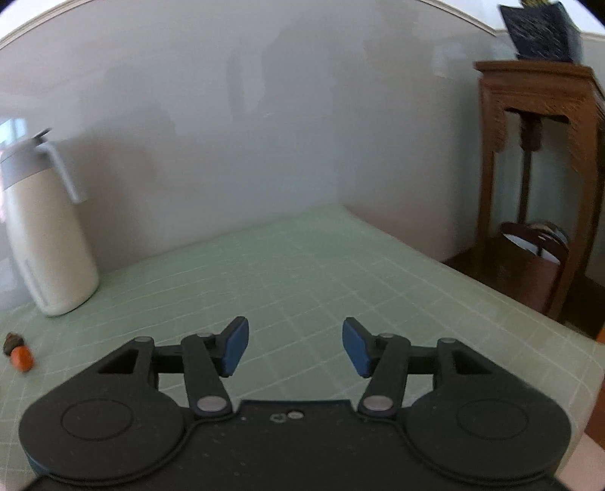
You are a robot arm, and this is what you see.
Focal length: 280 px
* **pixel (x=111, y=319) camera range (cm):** 30
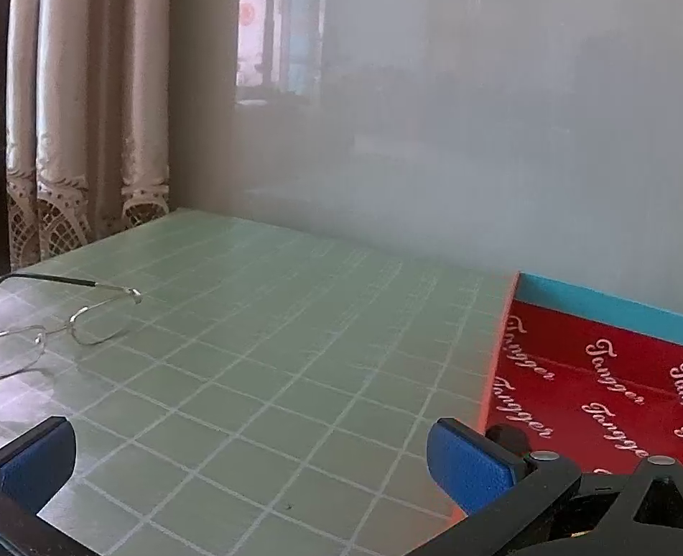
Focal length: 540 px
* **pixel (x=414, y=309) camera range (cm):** 42
